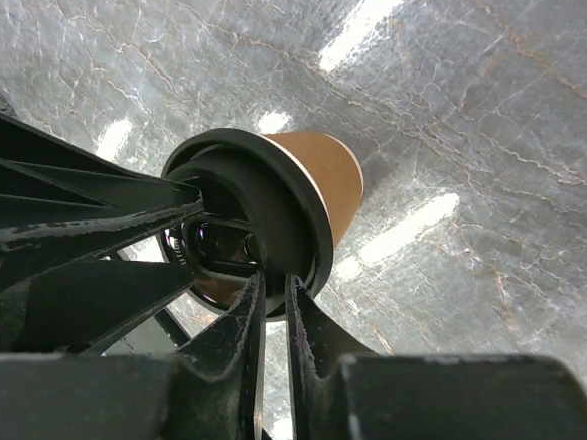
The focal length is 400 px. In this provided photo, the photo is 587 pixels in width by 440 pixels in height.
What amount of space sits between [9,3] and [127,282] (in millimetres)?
310

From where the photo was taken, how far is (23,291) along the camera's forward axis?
13.3 centimetres

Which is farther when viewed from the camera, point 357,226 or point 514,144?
point 357,226

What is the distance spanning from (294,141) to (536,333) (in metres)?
0.175

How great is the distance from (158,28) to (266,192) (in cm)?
18.4

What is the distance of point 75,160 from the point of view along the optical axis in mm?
132

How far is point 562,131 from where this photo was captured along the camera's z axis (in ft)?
0.612

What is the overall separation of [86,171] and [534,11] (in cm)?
19.7

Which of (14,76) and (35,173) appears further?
(14,76)

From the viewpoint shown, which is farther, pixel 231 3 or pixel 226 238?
pixel 231 3

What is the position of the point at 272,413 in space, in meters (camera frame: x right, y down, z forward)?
(-0.019, 0.173, 0.347)

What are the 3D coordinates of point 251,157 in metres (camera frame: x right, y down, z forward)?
(-0.016, -0.024, 0.153)

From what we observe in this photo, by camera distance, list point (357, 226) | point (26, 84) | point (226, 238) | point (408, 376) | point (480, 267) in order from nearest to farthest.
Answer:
point (408, 376) < point (226, 238) < point (480, 267) < point (357, 226) < point (26, 84)

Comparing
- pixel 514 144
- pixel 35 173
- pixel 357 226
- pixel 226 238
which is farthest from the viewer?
pixel 357 226

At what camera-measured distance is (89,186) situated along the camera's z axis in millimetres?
125

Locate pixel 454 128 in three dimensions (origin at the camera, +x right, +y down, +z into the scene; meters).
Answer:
(0.083, -0.047, 0.206)

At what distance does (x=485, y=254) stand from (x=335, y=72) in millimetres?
131

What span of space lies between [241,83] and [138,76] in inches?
3.48

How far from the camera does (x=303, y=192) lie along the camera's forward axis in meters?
0.150

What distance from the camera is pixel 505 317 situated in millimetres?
227

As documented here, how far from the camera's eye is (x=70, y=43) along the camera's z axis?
303mm

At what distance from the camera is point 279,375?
326 millimetres

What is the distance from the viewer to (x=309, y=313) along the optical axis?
4.12 inches
